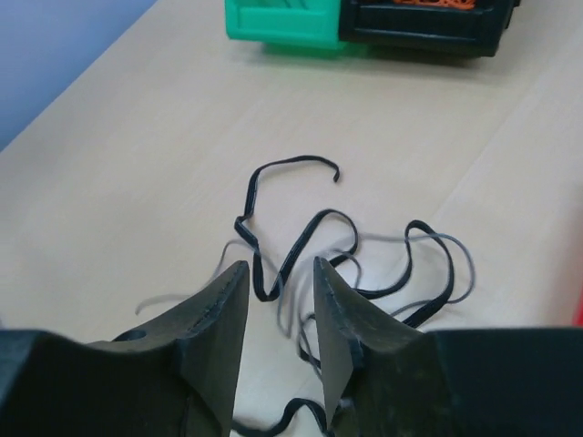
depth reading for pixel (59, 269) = 329 mm
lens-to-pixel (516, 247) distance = 209 mm
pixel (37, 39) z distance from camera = 482 mm
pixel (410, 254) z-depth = 228 mm
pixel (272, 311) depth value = 241 mm
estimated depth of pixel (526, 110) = 247 mm
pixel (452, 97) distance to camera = 272 mm
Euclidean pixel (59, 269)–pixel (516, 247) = 368 mm
